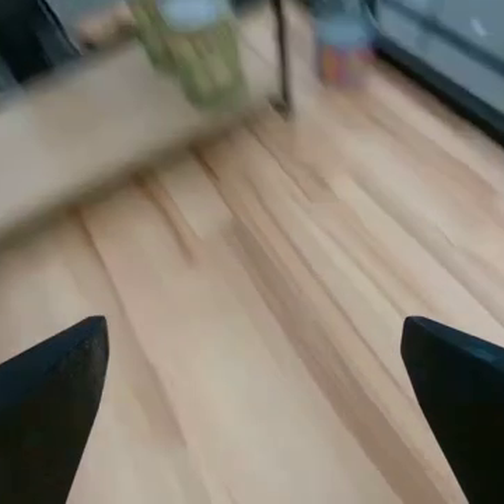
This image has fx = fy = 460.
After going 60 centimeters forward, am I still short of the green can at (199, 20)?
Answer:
no
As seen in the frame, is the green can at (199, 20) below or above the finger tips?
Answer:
above
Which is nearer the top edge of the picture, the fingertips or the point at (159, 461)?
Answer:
the fingertips
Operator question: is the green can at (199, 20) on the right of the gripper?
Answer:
no
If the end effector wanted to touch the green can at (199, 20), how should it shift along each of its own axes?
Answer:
2.8 centimeters to the left / 11.0 centimeters up / 35.1 centimeters forward
